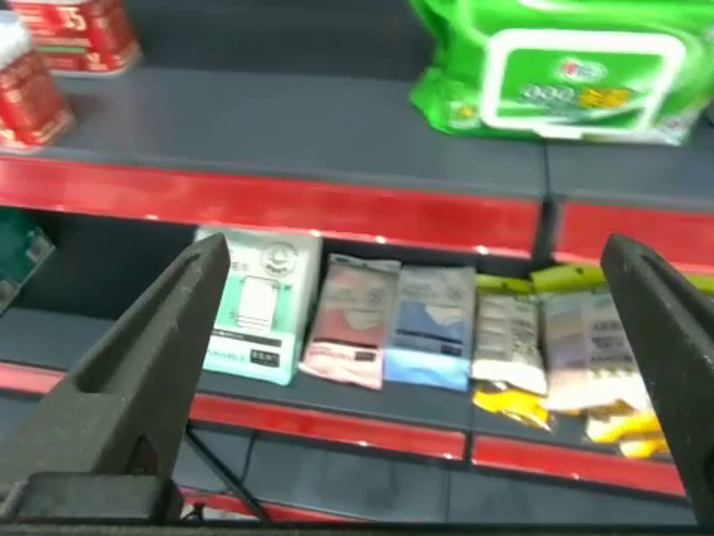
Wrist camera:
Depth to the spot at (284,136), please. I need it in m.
0.388 m.
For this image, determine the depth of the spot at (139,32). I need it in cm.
52.9 cm.
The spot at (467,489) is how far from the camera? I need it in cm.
98.0 cm.
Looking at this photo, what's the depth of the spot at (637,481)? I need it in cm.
62.8 cm.
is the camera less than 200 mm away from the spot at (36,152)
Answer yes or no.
No.
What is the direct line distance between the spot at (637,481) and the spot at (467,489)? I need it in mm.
414 mm.
